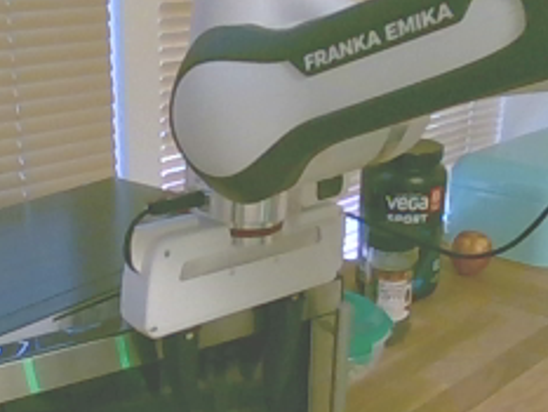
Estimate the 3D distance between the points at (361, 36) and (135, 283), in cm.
26.2
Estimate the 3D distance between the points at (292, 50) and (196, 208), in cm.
20.1
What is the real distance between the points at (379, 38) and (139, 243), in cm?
24.9
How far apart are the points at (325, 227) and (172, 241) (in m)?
0.151
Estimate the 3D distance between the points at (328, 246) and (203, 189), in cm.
13.8
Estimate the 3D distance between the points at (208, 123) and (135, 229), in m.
0.141
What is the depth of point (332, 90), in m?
0.479
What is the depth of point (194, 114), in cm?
52.8
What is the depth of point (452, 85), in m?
0.442
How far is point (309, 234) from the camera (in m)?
0.741
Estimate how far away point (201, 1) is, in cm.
62.4
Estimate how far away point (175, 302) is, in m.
0.674
